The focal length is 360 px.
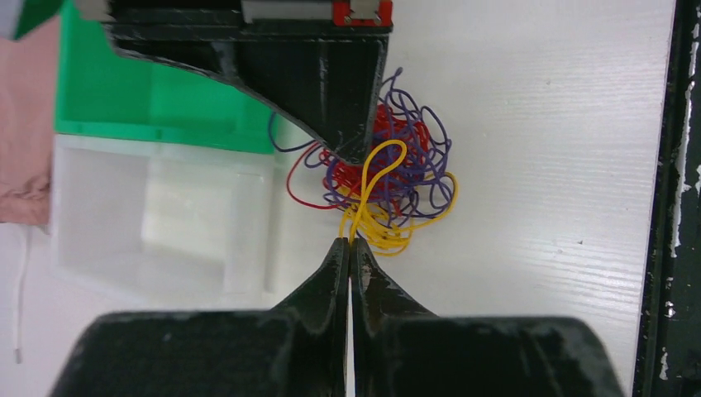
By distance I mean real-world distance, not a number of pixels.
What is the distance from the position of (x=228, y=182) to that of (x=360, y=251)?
226 mm

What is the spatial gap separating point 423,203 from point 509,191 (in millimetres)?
56

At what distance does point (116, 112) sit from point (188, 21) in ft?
0.854

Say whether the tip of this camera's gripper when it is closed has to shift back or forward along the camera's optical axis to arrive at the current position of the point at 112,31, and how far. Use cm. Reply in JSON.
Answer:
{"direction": "back", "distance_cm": 3.1}

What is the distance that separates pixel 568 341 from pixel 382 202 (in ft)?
0.686

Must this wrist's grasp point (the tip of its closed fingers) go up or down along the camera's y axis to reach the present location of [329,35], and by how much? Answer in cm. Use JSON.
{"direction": "up", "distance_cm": 7.3}

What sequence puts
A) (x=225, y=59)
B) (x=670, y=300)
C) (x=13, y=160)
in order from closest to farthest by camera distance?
1. (x=225, y=59)
2. (x=670, y=300)
3. (x=13, y=160)

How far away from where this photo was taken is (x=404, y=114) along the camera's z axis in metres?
0.244

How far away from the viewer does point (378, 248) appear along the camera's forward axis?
26.3cm

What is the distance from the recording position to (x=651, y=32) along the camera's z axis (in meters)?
0.198

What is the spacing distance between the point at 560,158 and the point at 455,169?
63mm

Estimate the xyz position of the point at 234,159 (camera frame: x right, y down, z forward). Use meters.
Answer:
(-0.087, -0.029, 0.254)

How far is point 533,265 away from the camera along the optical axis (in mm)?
223

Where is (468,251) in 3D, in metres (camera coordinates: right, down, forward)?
(0.075, 0.035, 0.238)

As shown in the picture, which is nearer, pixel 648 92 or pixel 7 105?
pixel 648 92

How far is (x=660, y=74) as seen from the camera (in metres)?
0.197

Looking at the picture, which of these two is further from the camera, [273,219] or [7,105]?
[7,105]

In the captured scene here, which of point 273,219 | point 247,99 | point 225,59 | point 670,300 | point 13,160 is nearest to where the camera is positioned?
point 225,59

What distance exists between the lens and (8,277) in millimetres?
467

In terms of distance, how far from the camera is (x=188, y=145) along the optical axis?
240 millimetres

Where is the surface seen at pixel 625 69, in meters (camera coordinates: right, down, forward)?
(0.155, -0.075, 0.203)

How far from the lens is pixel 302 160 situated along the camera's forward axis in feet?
0.940

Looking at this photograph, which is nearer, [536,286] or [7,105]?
[536,286]

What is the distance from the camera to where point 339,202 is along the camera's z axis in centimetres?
26.3

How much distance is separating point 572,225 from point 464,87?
4.33 inches

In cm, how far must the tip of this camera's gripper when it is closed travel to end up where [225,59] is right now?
8.8

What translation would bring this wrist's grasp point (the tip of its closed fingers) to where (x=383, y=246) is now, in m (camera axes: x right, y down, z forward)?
(0.021, 0.015, 0.105)
